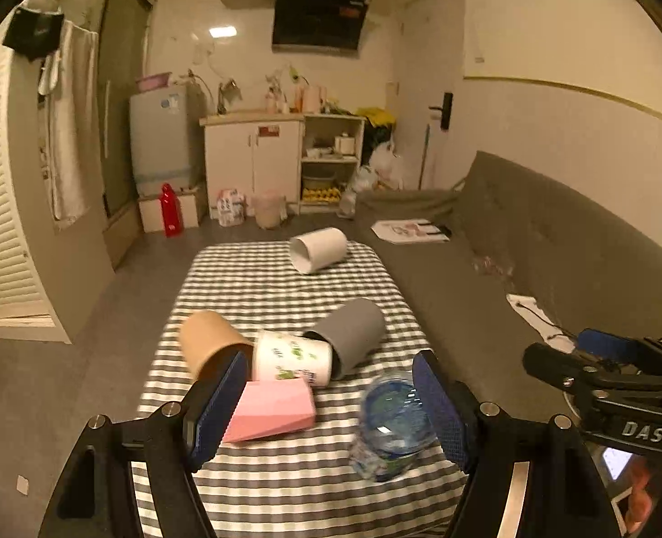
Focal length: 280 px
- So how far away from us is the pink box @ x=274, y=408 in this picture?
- approx. 23.6cm
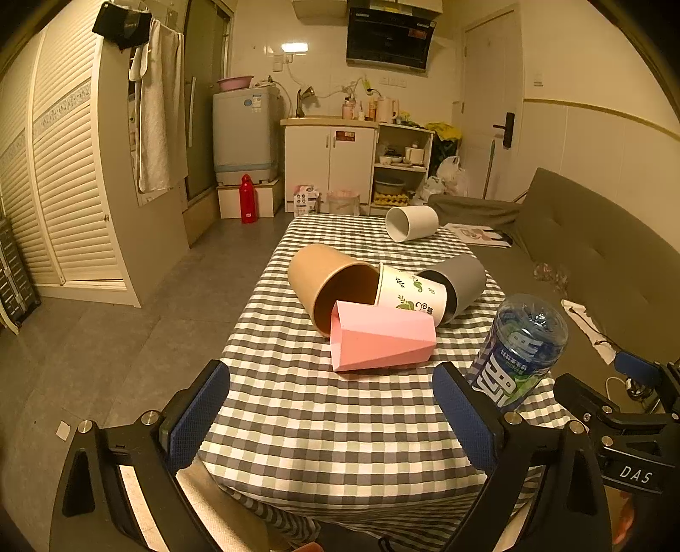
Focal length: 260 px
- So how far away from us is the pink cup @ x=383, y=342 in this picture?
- approx. 22.3cm
